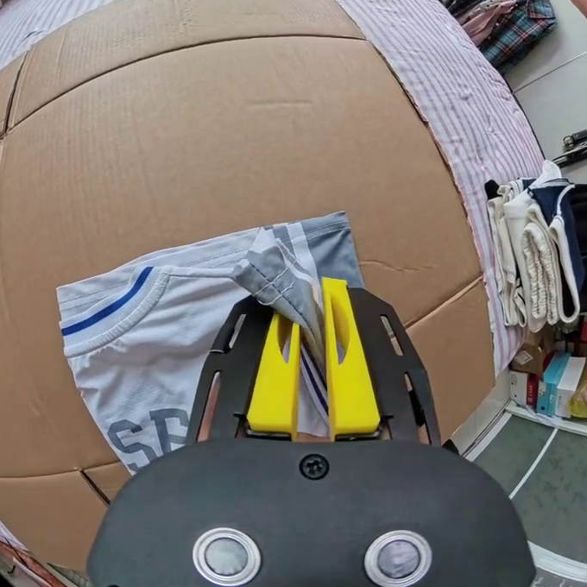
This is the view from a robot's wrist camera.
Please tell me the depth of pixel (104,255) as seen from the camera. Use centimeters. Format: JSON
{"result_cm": 24.0}
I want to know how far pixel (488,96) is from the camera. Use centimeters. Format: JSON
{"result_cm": 49.3}
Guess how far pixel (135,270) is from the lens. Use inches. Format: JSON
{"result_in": 9.3}
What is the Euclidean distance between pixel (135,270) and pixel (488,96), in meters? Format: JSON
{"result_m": 1.110}
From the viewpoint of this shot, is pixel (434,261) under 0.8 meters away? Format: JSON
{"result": true}
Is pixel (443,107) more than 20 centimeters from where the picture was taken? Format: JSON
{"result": true}
